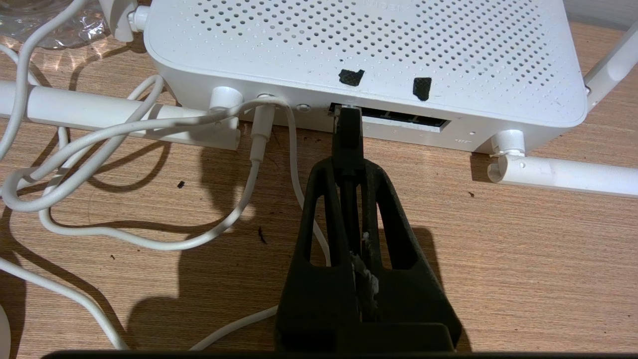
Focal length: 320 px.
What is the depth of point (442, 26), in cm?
14.5
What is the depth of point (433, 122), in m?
0.147
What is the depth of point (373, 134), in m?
0.158
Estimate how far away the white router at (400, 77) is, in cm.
14.9
